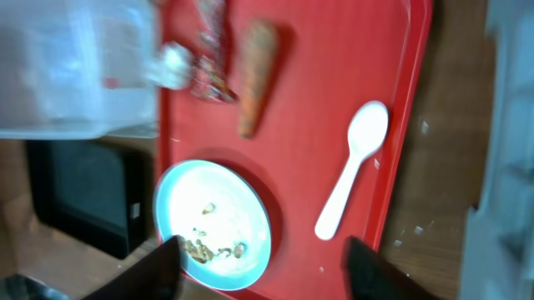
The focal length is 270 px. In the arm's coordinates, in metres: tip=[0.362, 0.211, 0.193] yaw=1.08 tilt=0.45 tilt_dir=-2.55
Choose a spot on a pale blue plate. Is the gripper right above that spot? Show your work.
Pale blue plate: at (197, 182)
Spot straight below the gripper: (344, 142)
Offset right in the picture ≈ -0.187 m
Offset up in the picture ≈ -0.070 m
Picture right, in the arm's axes = (cos(yaw), sin(yaw)) = (cos(1.08), sin(1.08)) = (0.471, 0.882)
Picture up, in the arm's axes = (-sin(yaw), cos(yaw)) = (-0.882, 0.471)
Move = offset right × picture right + offset up × picture up = -0.187 × (0.471, 0.882) + (-0.070) × (-0.882, 0.471) = (-0.026, -0.198) m
Target = tip + move = (0.362, 0.211) + (-0.026, -0.198) = (0.336, 0.013) m
Length of the move = √((-0.026)² + (-0.198)²) = 0.200 m
Lined up (within 0.02 m)? 0.200 ≥ 0.02, so no
